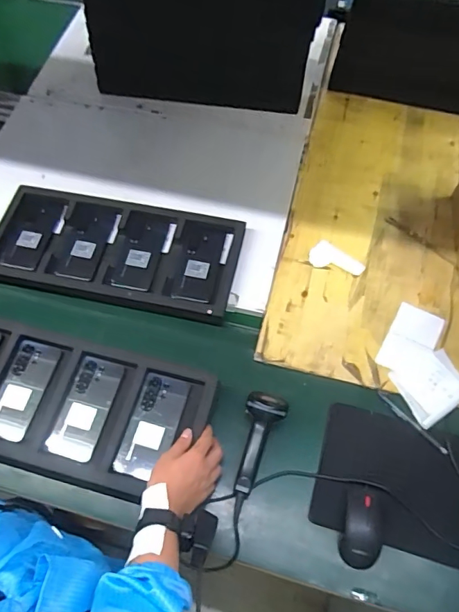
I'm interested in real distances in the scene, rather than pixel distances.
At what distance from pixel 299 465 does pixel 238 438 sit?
0.354ft

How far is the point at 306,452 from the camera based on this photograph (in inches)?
28.82

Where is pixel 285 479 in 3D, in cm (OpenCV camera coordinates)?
(9.0, 28.3, 71.7)

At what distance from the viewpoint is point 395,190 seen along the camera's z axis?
3.372 feet

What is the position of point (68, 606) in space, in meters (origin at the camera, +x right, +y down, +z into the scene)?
(-0.163, 0.306, 0.425)

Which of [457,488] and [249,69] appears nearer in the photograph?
[457,488]

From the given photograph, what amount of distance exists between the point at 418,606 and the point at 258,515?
261 millimetres

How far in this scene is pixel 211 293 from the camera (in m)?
0.860

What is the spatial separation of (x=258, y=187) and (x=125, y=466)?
2.179 feet

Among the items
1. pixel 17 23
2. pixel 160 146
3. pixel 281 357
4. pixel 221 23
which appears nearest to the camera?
pixel 281 357

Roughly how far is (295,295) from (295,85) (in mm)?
511

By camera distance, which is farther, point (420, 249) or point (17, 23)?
point (17, 23)

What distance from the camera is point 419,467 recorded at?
2.332 ft

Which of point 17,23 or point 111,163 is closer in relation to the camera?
point 111,163

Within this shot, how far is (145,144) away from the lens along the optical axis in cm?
116.0

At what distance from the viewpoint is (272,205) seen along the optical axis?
102.1 centimetres

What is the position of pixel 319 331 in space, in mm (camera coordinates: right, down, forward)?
(163, 51, 847)

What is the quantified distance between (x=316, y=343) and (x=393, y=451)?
22.4 cm

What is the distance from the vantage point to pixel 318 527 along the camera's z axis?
26.97 inches

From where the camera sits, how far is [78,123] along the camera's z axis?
3.860ft

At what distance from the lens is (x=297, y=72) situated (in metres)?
1.063

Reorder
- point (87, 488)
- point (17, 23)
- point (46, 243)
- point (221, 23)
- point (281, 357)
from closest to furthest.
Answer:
1. point (87, 488)
2. point (281, 357)
3. point (46, 243)
4. point (221, 23)
5. point (17, 23)

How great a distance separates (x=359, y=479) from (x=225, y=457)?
213mm
